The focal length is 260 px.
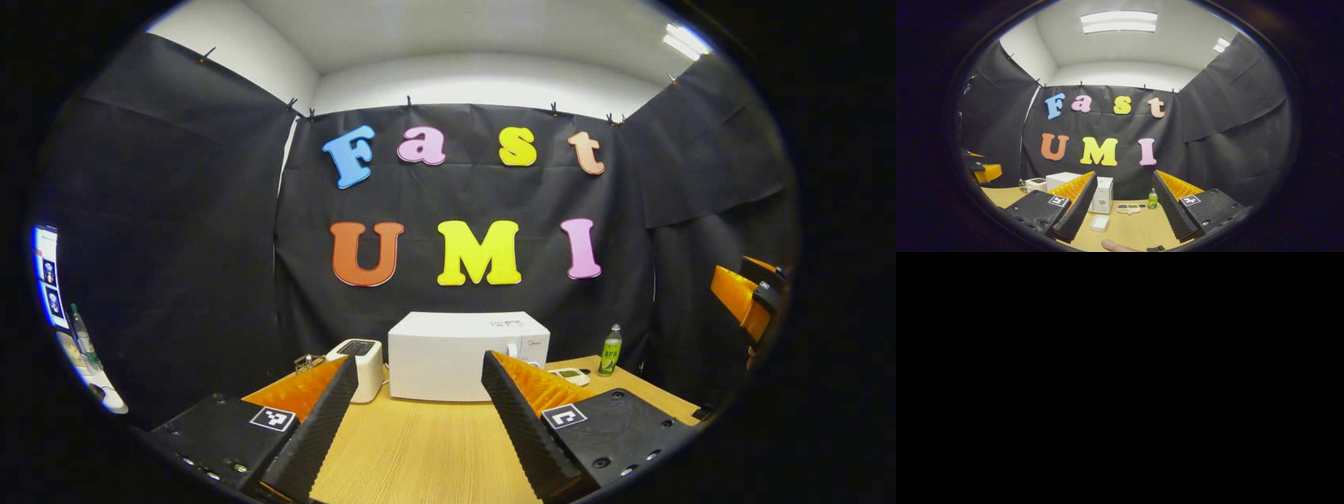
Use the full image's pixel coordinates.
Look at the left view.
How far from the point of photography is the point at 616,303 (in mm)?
950

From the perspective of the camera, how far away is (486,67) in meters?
1.53

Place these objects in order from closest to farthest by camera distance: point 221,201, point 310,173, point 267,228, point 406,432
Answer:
point 406,432
point 221,201
point 267,228
point 310,173

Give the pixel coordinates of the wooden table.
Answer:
(417, 458)

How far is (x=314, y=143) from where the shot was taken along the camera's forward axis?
1026 mm

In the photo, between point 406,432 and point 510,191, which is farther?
point 510,191

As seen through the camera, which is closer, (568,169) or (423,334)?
(423,334)

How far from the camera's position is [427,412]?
0.52m

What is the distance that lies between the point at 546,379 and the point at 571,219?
3.432 feet

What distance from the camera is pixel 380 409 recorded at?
51.0 cm

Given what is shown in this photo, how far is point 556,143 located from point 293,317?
1512mm

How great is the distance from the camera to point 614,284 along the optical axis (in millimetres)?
961

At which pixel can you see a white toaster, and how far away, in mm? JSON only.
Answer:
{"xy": [363, 356], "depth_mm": 571}

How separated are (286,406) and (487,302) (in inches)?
37.97

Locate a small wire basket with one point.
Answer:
(307, 362)

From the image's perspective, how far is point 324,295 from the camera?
3.029 ft

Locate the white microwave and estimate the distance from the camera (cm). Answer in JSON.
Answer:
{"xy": [451, 356], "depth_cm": 56.1}

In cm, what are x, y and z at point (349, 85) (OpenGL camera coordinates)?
(-75.8, 152.7, -151.9)

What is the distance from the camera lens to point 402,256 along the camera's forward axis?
3.295 ft

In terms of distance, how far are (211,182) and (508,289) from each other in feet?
4.14

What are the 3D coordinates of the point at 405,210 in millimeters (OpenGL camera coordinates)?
(-176, 196, -1037)
